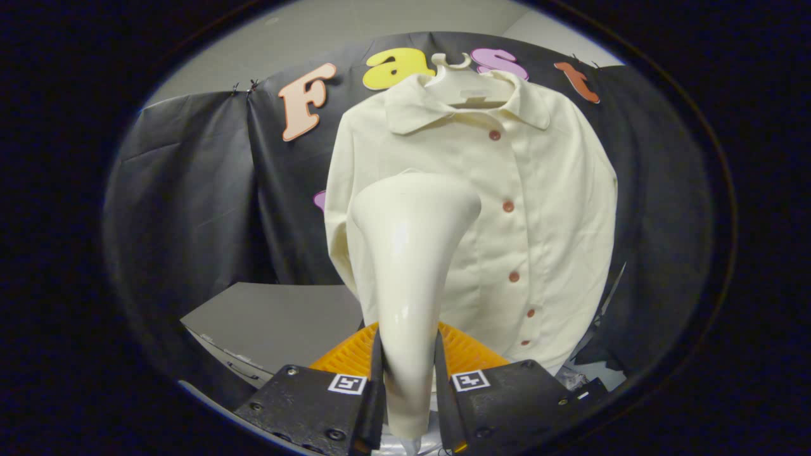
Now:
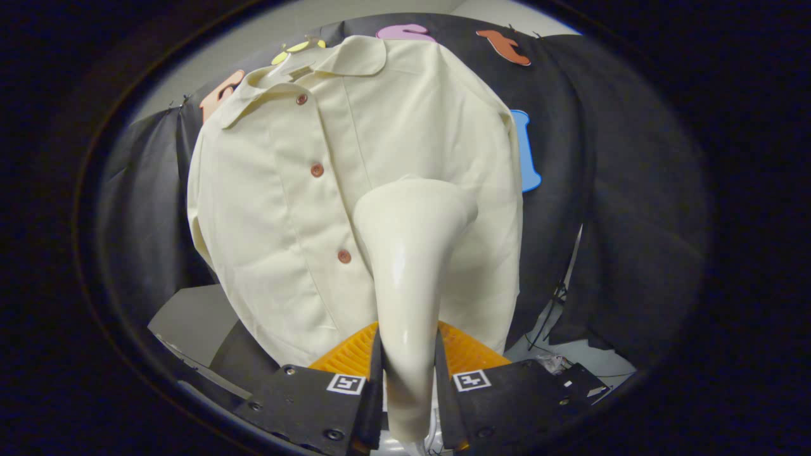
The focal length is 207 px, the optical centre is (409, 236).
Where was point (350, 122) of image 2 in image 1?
[532, 170]
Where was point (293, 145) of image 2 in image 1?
[489, 179]
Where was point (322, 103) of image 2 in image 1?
[514, 146]
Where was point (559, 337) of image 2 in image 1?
[584, 359]
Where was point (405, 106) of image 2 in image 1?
[566, 166]
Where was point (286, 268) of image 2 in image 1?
[458, 283]
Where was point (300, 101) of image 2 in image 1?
[493, 136]
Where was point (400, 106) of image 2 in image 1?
[564, 165]
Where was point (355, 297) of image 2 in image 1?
[510, 307]
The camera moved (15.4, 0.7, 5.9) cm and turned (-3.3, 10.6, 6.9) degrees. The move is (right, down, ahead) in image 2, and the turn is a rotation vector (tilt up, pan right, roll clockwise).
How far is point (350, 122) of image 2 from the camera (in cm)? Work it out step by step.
In image 1: (532, 170)
Lens distortion: too large to triangulate
Depth by eye ~ 16.5 cm
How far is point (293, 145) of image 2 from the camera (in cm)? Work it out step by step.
In image 1: (489, 179)
Lens distortion: too large to triangulate
Depth by eye ~ 16.3 cm
